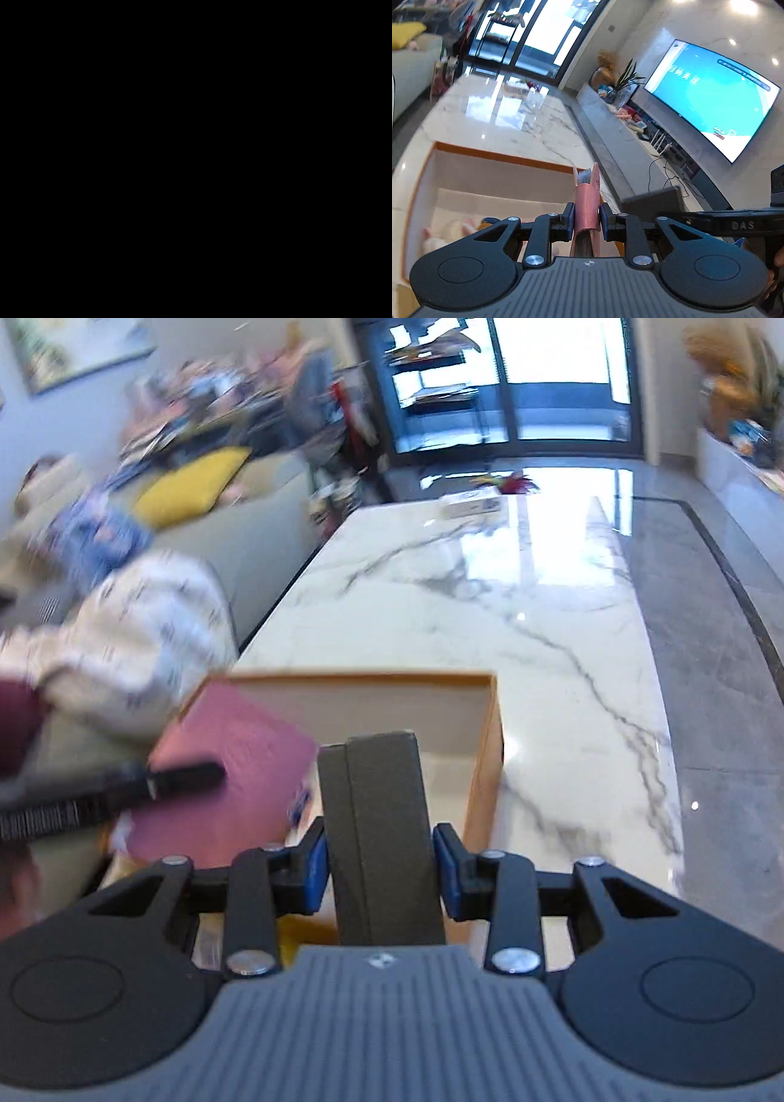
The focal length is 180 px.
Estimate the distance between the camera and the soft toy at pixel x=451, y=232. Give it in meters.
0.19 m

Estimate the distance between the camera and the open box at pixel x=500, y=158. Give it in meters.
0.28 m

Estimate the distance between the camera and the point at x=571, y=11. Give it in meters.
2.11 m

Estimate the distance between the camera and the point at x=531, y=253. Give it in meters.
0.06 m

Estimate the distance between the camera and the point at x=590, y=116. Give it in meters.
2.26 m

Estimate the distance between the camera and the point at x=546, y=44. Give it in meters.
2.40 m

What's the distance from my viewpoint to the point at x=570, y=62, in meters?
2.59 m

